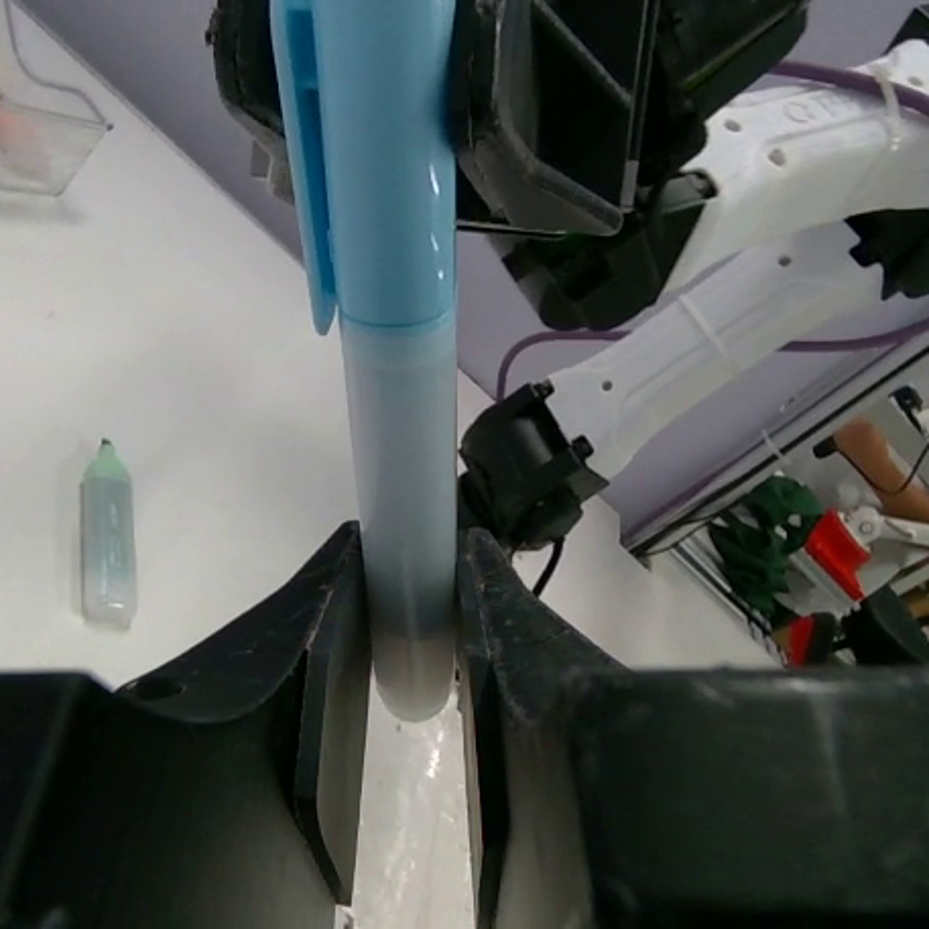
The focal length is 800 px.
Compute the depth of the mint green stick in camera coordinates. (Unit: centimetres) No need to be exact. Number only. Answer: 36
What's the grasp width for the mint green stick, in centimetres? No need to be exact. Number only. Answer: 2
